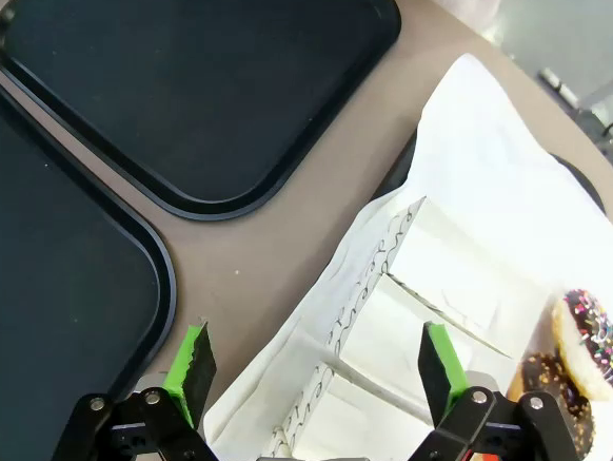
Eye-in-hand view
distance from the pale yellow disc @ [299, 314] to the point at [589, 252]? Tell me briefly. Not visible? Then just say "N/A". N/A
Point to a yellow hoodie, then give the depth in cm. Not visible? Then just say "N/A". N/A
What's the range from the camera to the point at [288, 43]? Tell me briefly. Measured from the camera, the point at [288, 43] is 28.2 cm away.
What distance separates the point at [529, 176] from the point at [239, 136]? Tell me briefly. The point at [529, 176] and the point at [239, 136] sit about 21.8 cm from each other.
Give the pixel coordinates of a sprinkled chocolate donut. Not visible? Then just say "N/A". [592, 342]
